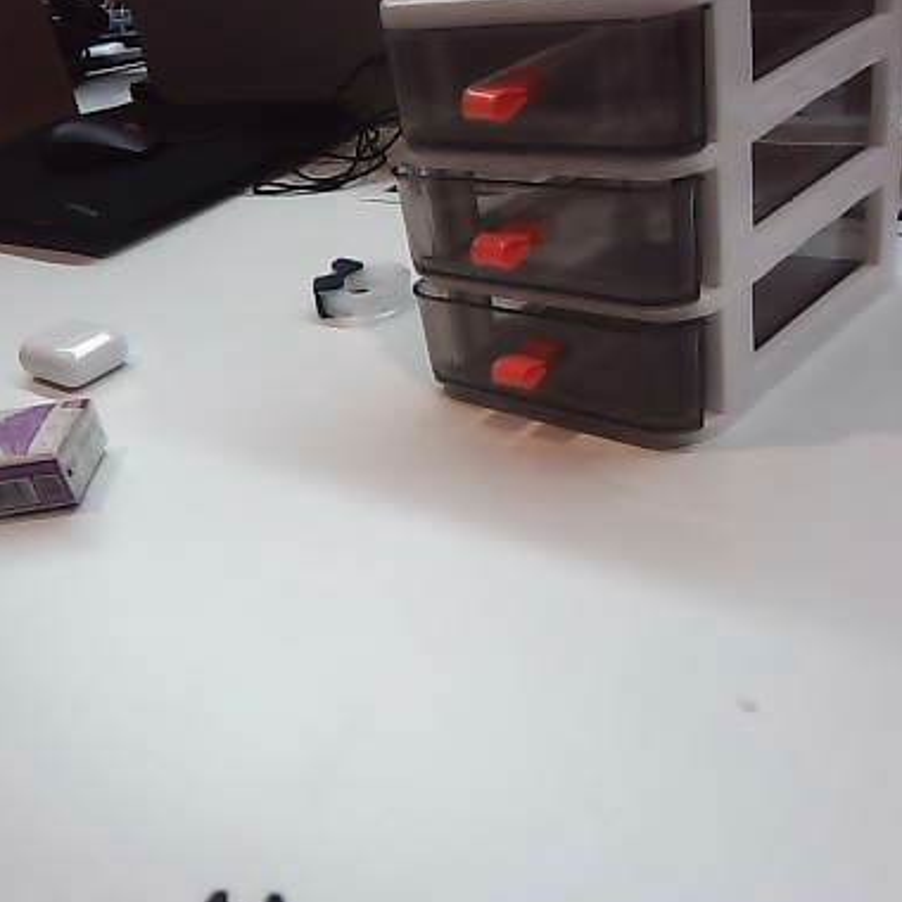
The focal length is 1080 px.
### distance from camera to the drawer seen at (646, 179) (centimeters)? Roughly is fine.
35 centimeters.

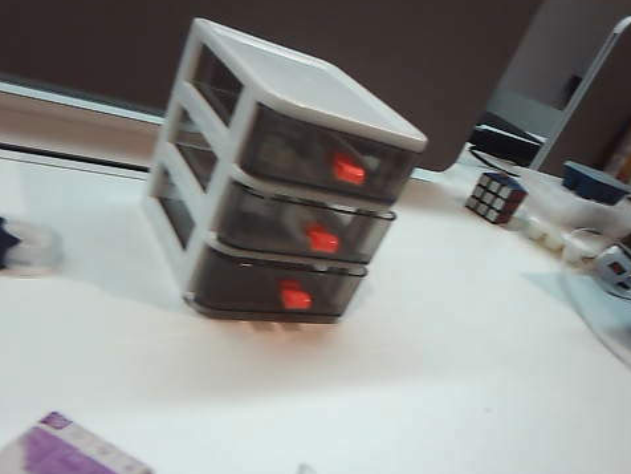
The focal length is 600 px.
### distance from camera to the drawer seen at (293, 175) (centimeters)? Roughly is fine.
39 centimeters.

